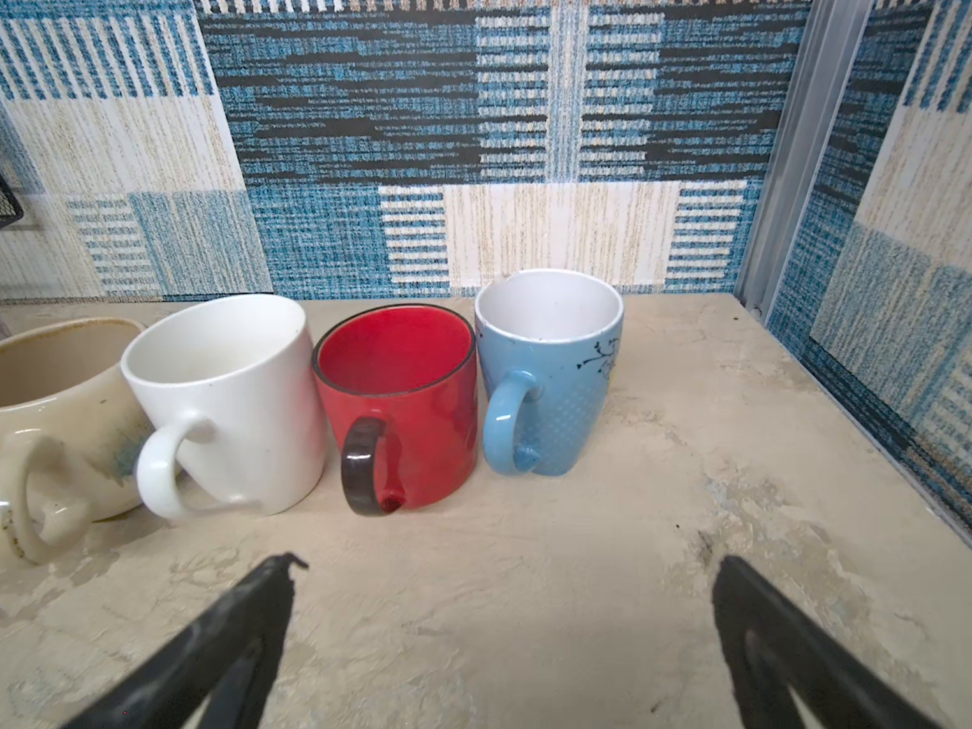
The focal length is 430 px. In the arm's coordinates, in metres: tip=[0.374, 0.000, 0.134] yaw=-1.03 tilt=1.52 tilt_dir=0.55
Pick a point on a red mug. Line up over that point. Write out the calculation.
Red mug: at (393, 363)
Spot straight below the gripper: below the picture
Gap right in the picture ≈ -0.072 m
Gap up in the picture ≈ 0.185 m
Picture right, in the arm's axes = (cos(yaw), sin(yaw)) = (cos(-1.03), sin(-1.03)) = (0.515, -0.857)
Picture up, in the arm's axes = (-sin(yaw), cos(yaw)) = (0.857, 0.515)
Move = gap right · picture right + gap up · picture up = -0.072 · (0.515, -0.857) + 0.185 · (0.857, 0.515) = (0.121, 0.157) m
New position = tip + move = (0.374, 0.000) + (0.121, 0.157) = (0.495, 0.157) m
Length of the move = √(0.121² + 0.157²) = 0.198 m
Lined up already (within 0.02 m)? 0.198 ≥ 0.02, so no
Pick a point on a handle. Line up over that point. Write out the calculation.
Handle: at (508, 451)
Spot straight below the gripper: below the picture
Gap right in the picture ≈ 0.003 m
Gap up in the picture ≈ 0.088 m
Picture right, in the arm's axes = (cos(yaw), sin(yaw)) = (cos(-1.03), sin(-1.03)) = (0.515, -0.857)
Picture up, in the arm's axes = (-sin(yaw), cos(yaw)) = (0.857, 0.515)
Move = gap right · picture right + gap up · picture up = 0.003 · (0.515, -0.857) + 0.088 · (0.857, 0.515) = (0.077, 0.043) m
New position = tip + move = (0.374, 0.000) + (0.077, 0.043) = (0.451, 0.043) m
Length of the move = √(0.077² + 0.043²) = 0.088 m
Lined up already (within 0.02 m)? 0.088 ≥ 0.02, so no
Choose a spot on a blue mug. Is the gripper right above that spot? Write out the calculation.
Blue mug: at (546, 312)
Spot straight below the gripper: below the picture
Gap right in the picture ≈ 0.029 m
Gap up in the picture ≈ 0.189 m
Picture right, in the arm's axes = (cos(yaw), sin(yaw)) = (cos(-1.03), sin(-1.03)) = (0.515, -0.857)
Picture up, in the arm's axes = (-sin(yaw), cos(yaw)) = (0.857, 0.515)
Move = gap right · picture right + gap up · picture up = 0.029 · (0.515, -0.857) + 0.189 · (0.857, 0.515) = (0.177, 0.072) m
New position = tip + move = (0.374, 0.000) + (0.177, 0.072) = (0.551, 0.072) m
Length of the move = √(0.177² + 0.072²) = 0.191 m
Lined up (within 0.02 m)? 0.191 ≥ 0.02, so no
